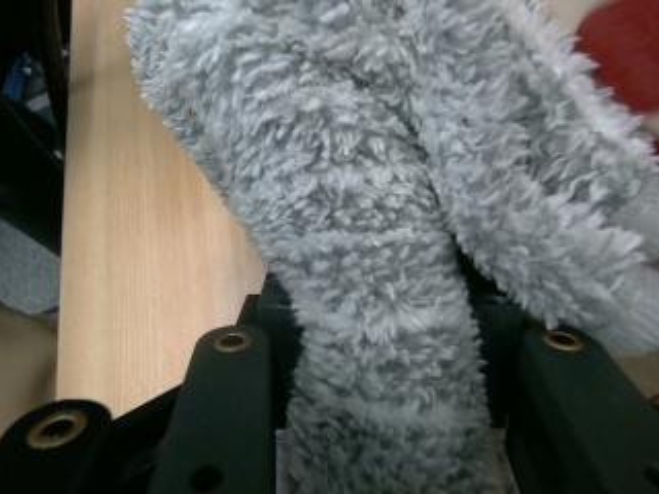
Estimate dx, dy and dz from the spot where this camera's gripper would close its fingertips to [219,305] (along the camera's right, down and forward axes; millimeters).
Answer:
(-55, 18, 73)

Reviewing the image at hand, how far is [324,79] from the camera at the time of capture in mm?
73

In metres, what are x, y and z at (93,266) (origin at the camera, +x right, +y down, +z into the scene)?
(-0.112, 0.009, 0.213)

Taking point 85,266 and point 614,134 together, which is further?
point 85,266

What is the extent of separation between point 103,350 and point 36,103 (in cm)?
144.0

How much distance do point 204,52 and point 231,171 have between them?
2.0 cm

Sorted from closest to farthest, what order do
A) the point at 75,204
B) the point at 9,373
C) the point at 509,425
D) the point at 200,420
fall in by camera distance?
the point at 200,420
the point at 509,425
the point at 9,373
the point at 75,204

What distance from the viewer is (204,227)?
0.661ft

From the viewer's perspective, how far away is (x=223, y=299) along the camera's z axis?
7.30 inches

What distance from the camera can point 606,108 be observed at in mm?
76

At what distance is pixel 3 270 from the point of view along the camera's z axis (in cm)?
114.3

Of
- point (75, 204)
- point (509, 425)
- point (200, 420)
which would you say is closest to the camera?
point (200, 420)

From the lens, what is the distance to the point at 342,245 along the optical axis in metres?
0.073

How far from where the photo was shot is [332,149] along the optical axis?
73mm

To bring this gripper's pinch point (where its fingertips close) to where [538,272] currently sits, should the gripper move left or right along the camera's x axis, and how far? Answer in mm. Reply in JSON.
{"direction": "right", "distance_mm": 25}

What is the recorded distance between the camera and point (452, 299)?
74 mm

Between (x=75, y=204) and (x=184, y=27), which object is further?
(x=75, y=204)

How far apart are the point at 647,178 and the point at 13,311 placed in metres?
0.269

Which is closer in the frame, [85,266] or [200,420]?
[200,420]

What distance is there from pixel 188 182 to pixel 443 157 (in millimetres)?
165

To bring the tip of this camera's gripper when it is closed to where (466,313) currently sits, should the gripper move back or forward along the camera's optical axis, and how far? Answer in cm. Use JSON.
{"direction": "back", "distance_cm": 3.7}

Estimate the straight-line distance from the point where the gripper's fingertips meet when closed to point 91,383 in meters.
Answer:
0.145

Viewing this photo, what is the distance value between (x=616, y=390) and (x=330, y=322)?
0.139 ft

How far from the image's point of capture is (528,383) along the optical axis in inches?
2.70

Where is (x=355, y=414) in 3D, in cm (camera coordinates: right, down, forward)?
(0.4, 2.7, 7.3)

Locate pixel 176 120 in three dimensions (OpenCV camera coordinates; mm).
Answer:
(-29, -24, 84)
